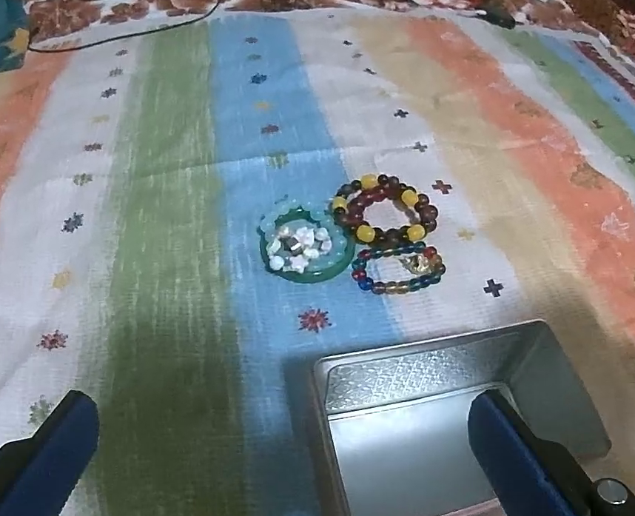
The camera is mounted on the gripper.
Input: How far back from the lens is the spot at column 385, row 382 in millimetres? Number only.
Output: 245
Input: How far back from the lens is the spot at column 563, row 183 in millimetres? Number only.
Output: 427
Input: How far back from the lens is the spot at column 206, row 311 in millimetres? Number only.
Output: 302
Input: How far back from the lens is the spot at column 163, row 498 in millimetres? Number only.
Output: 213
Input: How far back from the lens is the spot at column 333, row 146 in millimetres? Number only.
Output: 435
